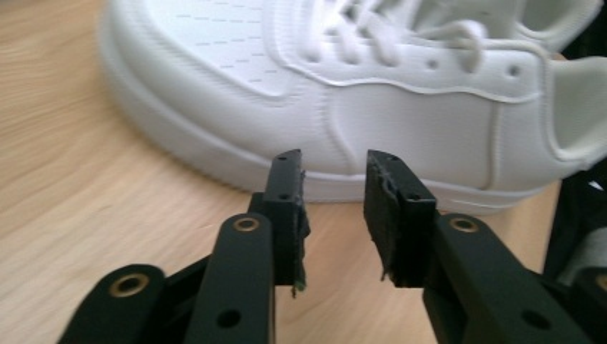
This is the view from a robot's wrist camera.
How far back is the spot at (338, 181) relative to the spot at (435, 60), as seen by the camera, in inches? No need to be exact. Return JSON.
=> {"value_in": 1}
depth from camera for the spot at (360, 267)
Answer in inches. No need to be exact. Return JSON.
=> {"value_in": 7}
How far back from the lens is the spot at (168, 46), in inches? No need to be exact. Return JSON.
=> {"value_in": 5}
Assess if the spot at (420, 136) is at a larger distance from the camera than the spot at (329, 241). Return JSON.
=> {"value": false}
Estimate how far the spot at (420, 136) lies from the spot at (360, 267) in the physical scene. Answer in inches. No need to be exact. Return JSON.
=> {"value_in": 3}
